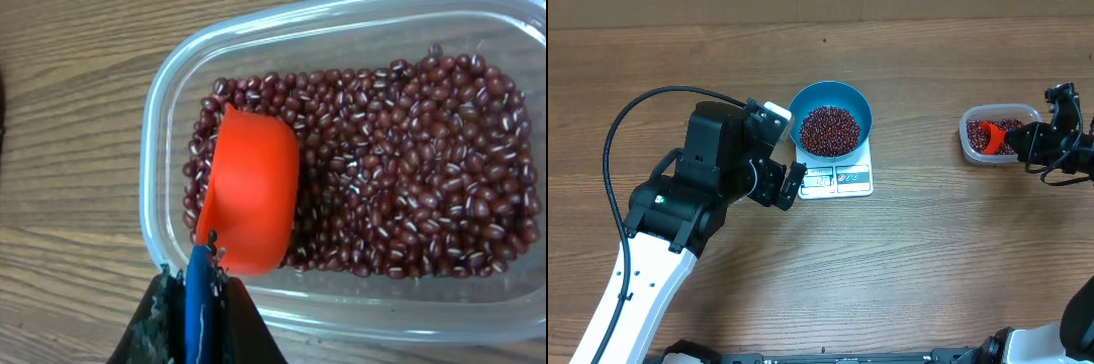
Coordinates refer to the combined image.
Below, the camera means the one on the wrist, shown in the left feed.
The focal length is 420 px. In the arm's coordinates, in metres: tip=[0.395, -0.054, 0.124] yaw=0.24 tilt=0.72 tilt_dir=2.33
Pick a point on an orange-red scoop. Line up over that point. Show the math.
Orange-red scoop: pixel (250, 190)
Where the gripper would land: (304, 261)
Error right in the picture: about -0.007 m
Error up in the picture: about 0.027 m
Picture right, in the arm's axes = (cos(yaw), sin(yaw)) = (cos(0.24), sin(0.24)) = (0.971, 0.238)
Picture up, in the arm's axes = (-sin(yaw), cos(yaw)) = (-0.238, 0.971)
Move = error right * picture right + error up * picture up = -0.007 * (0.971, 0.238) + 0.027 * (-0.238, 0.971) = (-0.013, 0.025) m
Goal = tip + move = (0.395, -0.054) + (-0.013, 0.025) = (0.382, -0.029) m
Distance to move = sqrt((-0.013)^2 + 0.025^2) = 0.028 m
Lined up to begin with (within 0.02 m)? 0.028 >= 0.02, so no
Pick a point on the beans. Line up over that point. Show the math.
Beans: pixel (410, 159)
Where the gripper would land: (304, 261)
Error right in the picture: about 0.046 m
Error up in the picture: about 0.043 m
Picture right, in the arm's axes = (cos(yaw), sin(yaw)) = (cos(0.24), sin(0.24)) = (0.971, 0.238)
Picture up, in the arm's axes = (-sin(yaw), cos(yaw)) = (-0.238, 0.971)
Move = error right * picture right + error up * picture up = 0.046 * (0.971, 0.238) + 0.043 * (-0.238, 0.971) = (0.034, 0.053) m
Goal = tip + move = (0.395, -0.054) + (0.034, 0.053) = (0.429, -0.001) m
Distance to move = sqrt(0.034^2 + 0.053^2) = 0.063 m
Lined up to begin with (within 0.02 m)? 0.063 >= 0.02, so no
